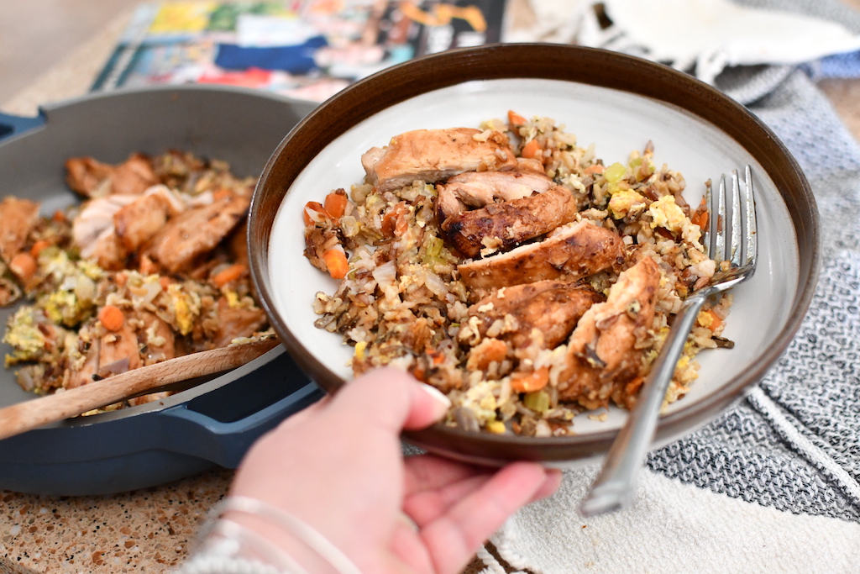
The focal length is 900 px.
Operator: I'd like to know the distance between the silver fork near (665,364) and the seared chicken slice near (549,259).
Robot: 7.1 cm
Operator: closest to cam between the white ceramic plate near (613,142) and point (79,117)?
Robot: The white ceramic plate near (613,142)
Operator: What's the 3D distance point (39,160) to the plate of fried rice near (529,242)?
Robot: 35.2 cm
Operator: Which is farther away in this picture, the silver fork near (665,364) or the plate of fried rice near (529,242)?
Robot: The plate of fried rice
